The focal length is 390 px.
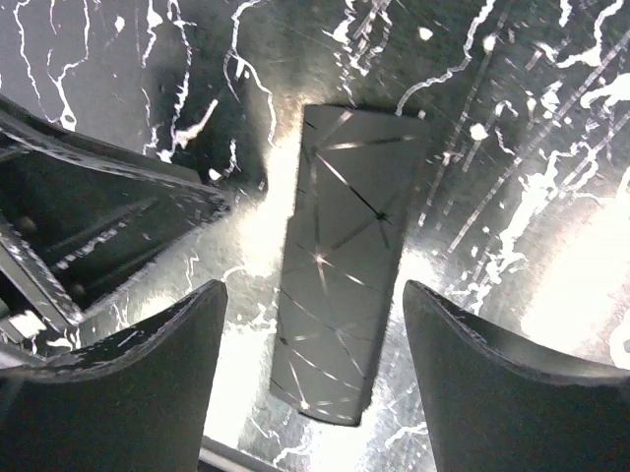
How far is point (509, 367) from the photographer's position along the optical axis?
7.2 centimetres

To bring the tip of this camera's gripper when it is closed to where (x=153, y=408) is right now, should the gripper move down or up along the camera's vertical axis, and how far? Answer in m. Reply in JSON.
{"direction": "down", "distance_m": 0.017}

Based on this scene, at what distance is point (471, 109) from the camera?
17.0cm

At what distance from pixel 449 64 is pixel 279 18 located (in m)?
0.081

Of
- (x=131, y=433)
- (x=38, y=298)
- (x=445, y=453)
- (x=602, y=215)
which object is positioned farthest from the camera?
(x=602, y=215)

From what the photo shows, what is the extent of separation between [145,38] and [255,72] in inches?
2.50

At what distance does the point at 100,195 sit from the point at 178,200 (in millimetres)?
30

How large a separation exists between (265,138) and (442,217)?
0.098m

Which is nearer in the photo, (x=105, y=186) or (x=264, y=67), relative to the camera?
(x=105, y=186)

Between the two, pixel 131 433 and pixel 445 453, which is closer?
pixel 131 433

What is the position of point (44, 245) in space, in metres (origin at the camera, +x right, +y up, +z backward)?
(-0.100, -0.002, -0.140)

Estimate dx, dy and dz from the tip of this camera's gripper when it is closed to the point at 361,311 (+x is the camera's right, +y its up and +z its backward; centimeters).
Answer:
(2.3, -1.6, -4.0)

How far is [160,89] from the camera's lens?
0.205 metres

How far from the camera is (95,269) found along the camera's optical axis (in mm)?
153

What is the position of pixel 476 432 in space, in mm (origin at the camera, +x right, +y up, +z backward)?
(35, -43, -84)

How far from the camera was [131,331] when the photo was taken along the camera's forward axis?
0.096 m

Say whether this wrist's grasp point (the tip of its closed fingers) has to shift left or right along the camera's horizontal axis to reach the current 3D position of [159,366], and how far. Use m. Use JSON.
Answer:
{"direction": "left", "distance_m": 0.034}

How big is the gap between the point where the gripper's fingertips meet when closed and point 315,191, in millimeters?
54

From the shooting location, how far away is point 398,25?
16.7cm

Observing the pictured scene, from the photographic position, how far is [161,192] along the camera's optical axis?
0.161 m

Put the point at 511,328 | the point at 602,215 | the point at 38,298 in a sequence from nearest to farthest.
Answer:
the point at 38,298
the point at 602,215
the point at 511,328

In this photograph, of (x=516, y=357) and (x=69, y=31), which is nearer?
(x=516, y=357)

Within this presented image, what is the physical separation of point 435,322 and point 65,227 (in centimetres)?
13.5

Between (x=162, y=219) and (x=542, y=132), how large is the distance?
0.552ft

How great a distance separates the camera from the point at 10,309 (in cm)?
13.4

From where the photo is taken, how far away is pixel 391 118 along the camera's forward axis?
6.49 inches

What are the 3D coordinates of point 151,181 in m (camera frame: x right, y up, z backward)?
(-0.068, 0.024, -0.156)
